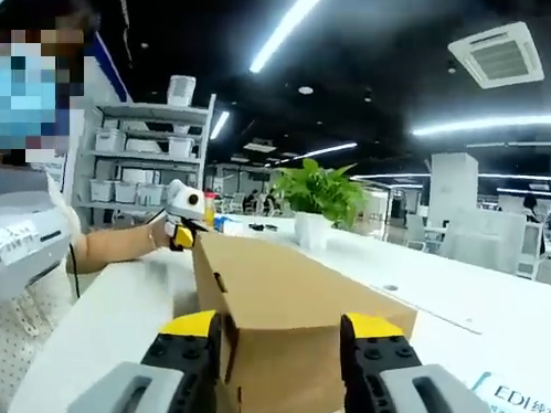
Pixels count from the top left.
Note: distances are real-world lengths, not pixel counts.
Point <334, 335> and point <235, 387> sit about 6 centimetres from each other.
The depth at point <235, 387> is 10 centimetres.
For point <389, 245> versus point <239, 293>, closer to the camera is point <239, 293>.
